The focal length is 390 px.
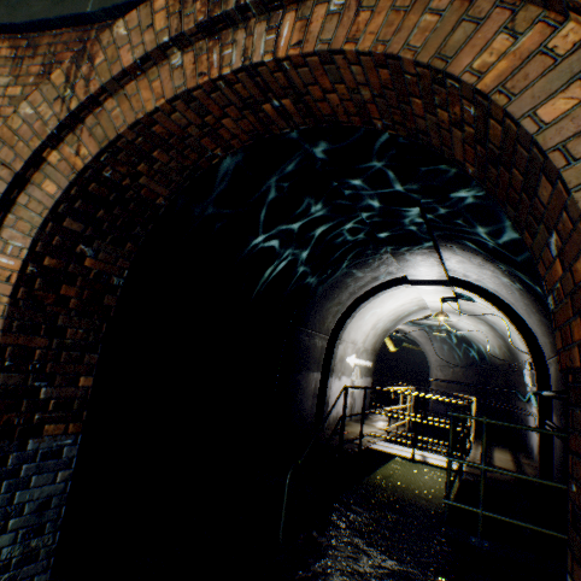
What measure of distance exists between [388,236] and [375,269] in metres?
2.06

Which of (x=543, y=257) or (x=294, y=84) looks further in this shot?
(x=294, y=84)

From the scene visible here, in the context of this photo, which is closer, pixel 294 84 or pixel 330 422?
pixel 294 84

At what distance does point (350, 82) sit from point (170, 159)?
150 cm

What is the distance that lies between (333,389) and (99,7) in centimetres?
942

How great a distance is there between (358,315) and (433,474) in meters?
5.04

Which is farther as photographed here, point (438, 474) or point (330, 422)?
point (438, 474)

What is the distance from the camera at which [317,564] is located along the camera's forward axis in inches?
203

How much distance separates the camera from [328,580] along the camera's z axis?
483 centimetres

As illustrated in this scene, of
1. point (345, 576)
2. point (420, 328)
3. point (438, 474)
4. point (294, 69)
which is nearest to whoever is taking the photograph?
point (294, 69)

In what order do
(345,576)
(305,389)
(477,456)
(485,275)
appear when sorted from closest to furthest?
(345,576) < (485,275) < (305,389) < (477,456)

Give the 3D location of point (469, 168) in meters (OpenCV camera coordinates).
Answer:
(0.96, -0.67, 2.17)

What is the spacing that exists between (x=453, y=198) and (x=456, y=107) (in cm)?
349

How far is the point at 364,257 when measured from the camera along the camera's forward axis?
7.70 meters

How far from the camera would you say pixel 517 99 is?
1421 millimetres

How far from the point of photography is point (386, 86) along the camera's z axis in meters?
2.05

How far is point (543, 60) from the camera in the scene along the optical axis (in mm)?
1385

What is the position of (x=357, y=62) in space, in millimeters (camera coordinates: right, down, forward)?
(335, -1170, 1985)

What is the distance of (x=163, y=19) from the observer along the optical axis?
2.42m

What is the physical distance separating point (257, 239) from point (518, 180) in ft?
13.5

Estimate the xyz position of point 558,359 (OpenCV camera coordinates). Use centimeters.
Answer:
(121, 31, 188)

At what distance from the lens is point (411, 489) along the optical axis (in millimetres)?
9387

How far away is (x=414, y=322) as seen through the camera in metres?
16.2
